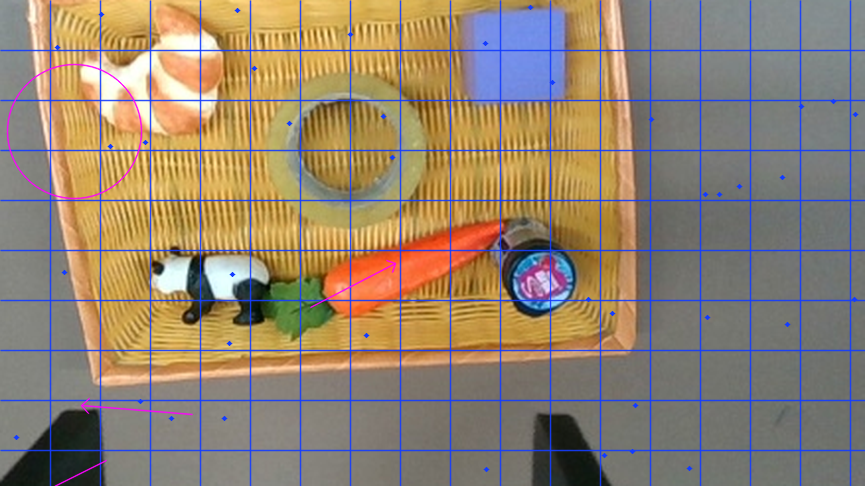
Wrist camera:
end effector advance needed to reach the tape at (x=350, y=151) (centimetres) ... 42.6
